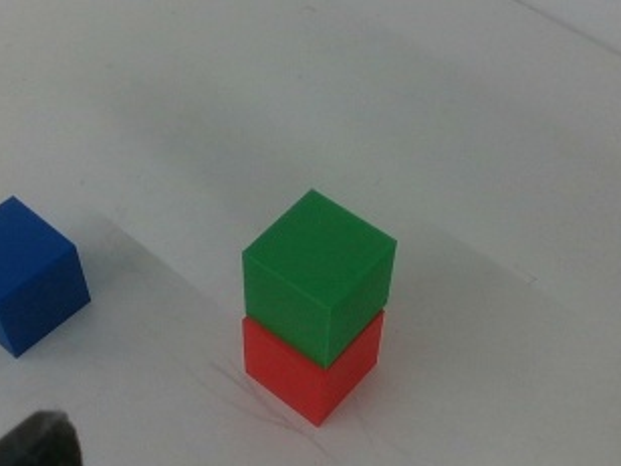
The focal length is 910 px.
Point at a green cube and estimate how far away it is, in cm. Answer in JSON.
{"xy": [321, 259], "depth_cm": 40.0}
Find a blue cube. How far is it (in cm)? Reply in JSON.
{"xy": [7, 261], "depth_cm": 45.6}
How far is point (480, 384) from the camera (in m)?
0.490
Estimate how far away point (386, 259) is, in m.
0.405
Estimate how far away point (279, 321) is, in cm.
42.5
